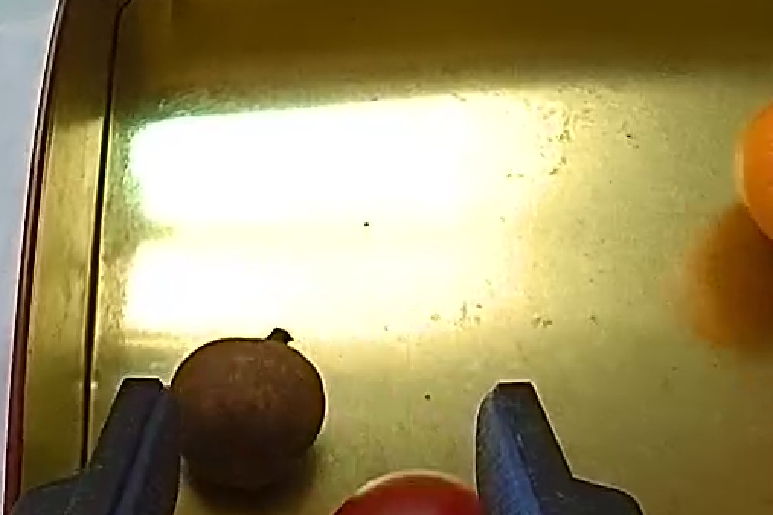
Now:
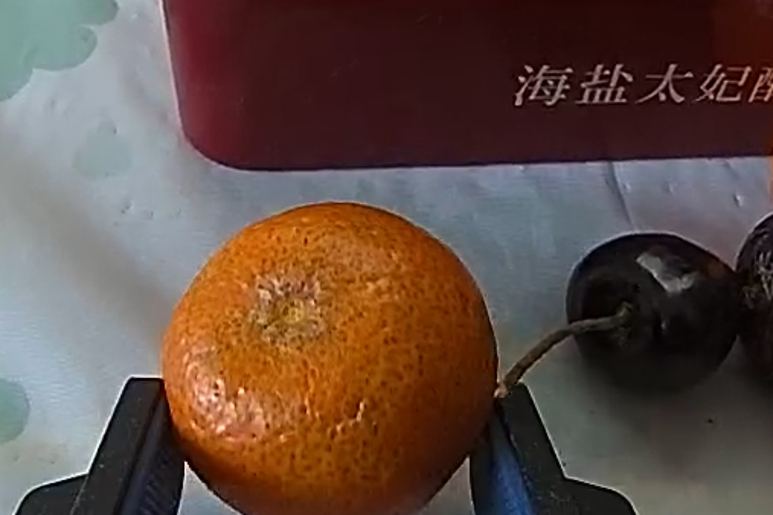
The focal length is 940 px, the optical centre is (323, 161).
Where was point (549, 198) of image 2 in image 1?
out of view
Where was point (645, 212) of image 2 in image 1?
out of view
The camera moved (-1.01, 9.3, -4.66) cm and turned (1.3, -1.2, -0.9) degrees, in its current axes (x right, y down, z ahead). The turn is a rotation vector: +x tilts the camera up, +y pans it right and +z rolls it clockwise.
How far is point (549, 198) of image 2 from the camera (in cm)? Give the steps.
Same point in image 1: out of view, so can't triangulate
Depth: about 16.8 cm
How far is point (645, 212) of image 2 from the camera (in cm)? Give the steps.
Same point in image 1: out of view, so can't triangulate
Depth: about 16.6 cm
